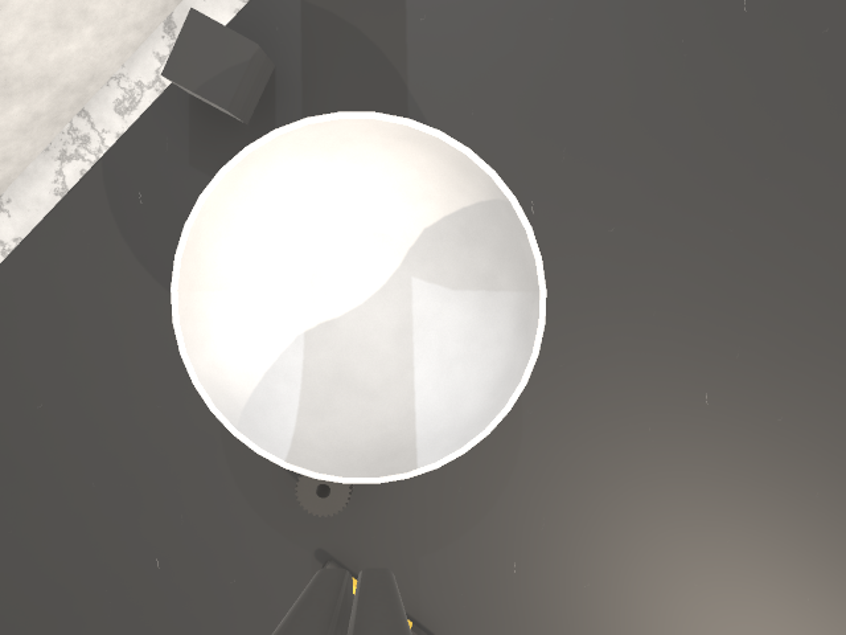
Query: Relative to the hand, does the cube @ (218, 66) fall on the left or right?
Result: left
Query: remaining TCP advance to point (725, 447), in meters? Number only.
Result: 0.233
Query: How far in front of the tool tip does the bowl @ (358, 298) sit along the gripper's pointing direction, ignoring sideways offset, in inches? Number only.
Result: 9.0
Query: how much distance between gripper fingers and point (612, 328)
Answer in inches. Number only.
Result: 10.4
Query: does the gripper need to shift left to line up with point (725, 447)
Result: No
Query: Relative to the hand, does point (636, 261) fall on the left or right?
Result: right
